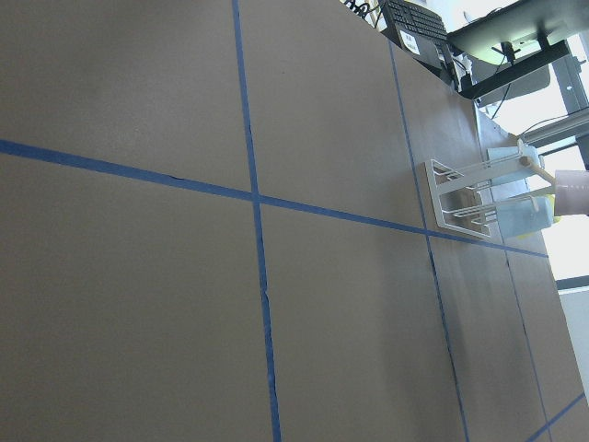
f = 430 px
<question>From this vantage point, how far off is the surface at (132, 105)?</question>
<answer>roughly 38.3 centimeters</answer>
<question>Order the surface at (404, 44) and the surface at (450, 265) by distance to the camera: which is closest?</question>
<answer>the surface at (450, 265)</answer>
<question>Given the surface at (270, 287) and the surface at (481, 336), return the one closer to the camera.</question>
<answer>the surface at (270, 287)</answer>
<question>Please report the distance between the lens and the surface at (30, 82).</question>
<answer>roughly 32.3 centimeters</answer>
<question>Can you tell how far the surface at (178, 223) is from the camera?</question>
<answer>roughly 38.4 centimeters</answer>
<question>Quick check: how far is the surface at (132, 105) from the surface at (270, 287)?</question>
<answer>roughly 21.8 centimeters</answer>
